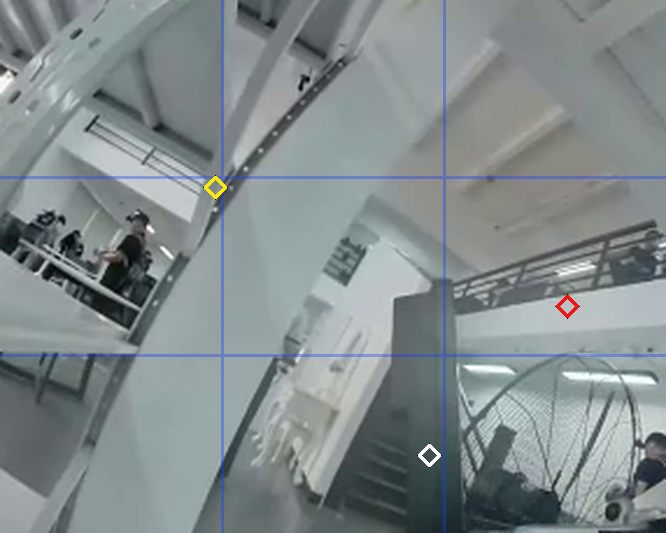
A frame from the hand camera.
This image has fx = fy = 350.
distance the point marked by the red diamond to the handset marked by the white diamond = 3.593 meters
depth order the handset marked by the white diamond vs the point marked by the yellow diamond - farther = the point marked by the yellow diamond
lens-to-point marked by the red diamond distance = 2.912 meters
